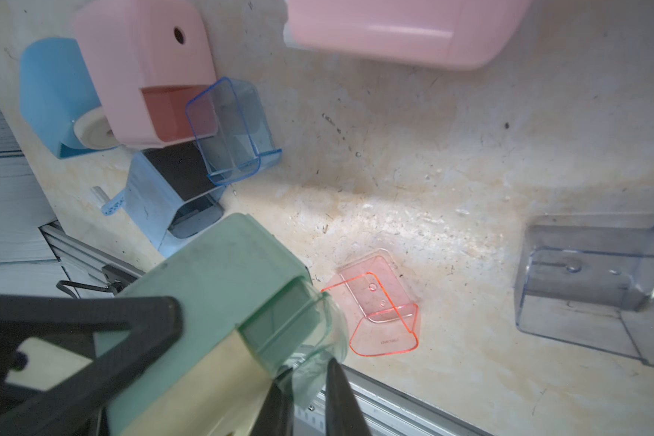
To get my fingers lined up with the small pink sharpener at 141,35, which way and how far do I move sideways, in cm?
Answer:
9.3cm left, approximately.
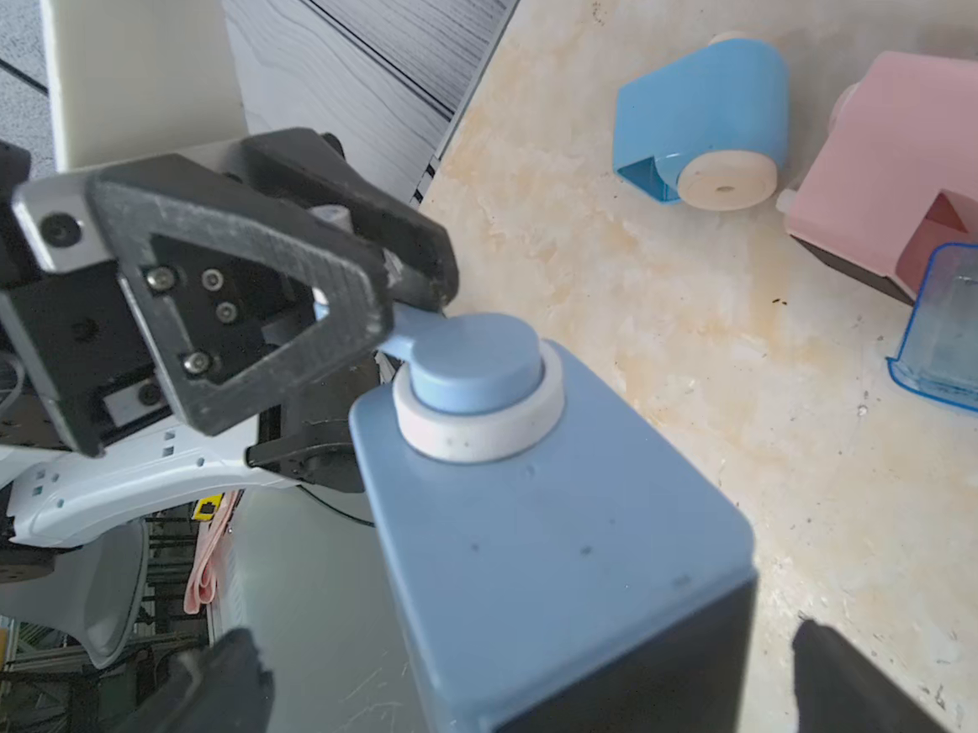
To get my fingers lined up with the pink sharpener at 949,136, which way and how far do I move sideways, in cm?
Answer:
14.4cm right, approximately.
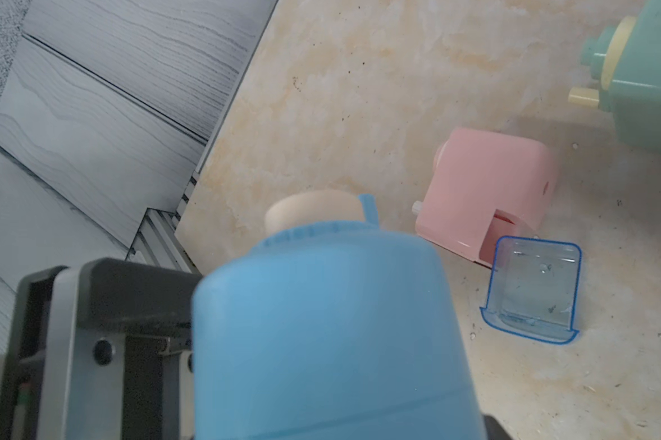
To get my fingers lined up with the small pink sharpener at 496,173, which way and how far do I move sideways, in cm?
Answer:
8.6cm right, approximately.
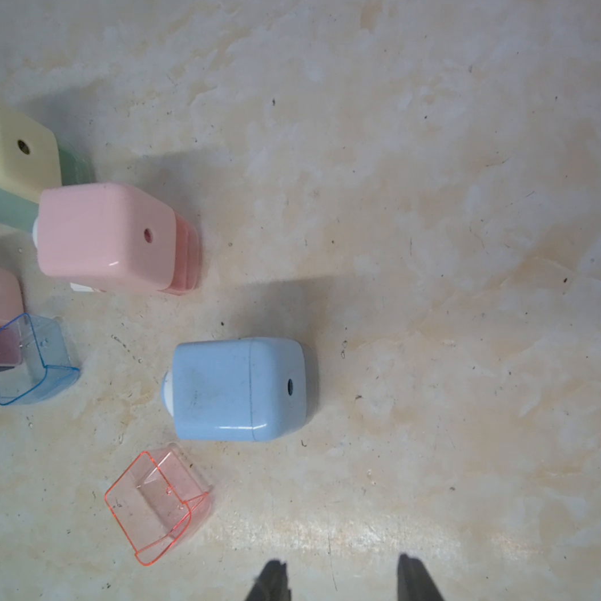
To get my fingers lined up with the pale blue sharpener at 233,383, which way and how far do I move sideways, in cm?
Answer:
6.1cm left, approximately.
